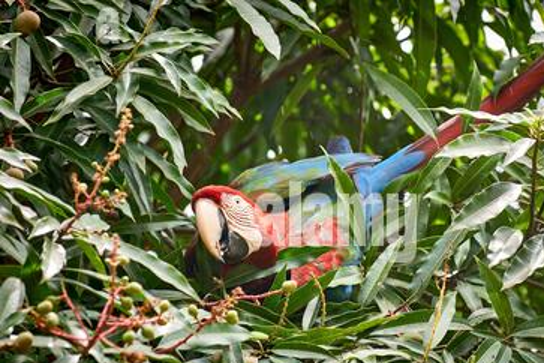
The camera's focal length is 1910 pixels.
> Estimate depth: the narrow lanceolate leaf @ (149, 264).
roughly 2.55 metres
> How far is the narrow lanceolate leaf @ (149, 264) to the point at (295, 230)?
roughly 0.43 metres
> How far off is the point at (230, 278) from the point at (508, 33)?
roughly 0.88 metres
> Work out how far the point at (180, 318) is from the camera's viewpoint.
roughly 2.49 metres
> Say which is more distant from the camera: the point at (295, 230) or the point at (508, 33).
the point at (508, 33)
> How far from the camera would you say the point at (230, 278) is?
roughly 2.84 metres
